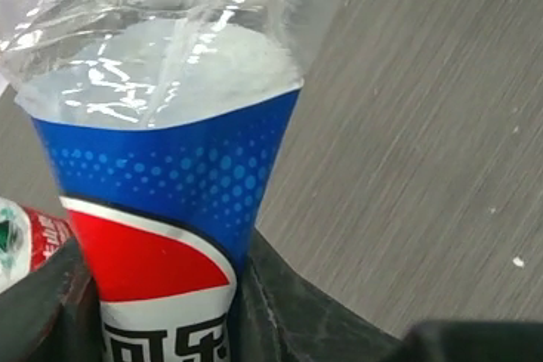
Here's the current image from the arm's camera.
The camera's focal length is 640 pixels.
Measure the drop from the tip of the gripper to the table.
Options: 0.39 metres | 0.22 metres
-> 0.22 metres
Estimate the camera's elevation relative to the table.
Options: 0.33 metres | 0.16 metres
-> 0.33 metres
